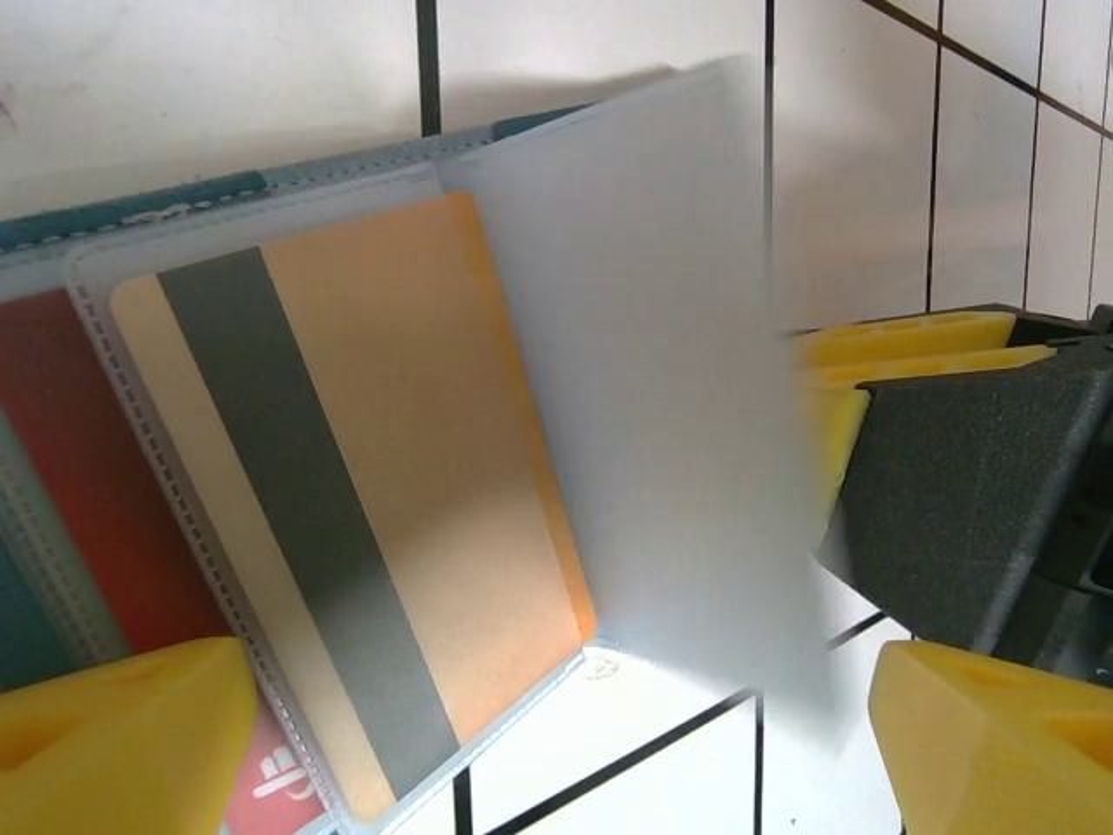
(1) Camera-to-red card seen at <70, 453> range, in centimeters? Number only.
Solution: 8.4
(2) the tan credit card seen at <350, 522> how wide
(Unit: centimeters) Number only.
Solution: 5.6
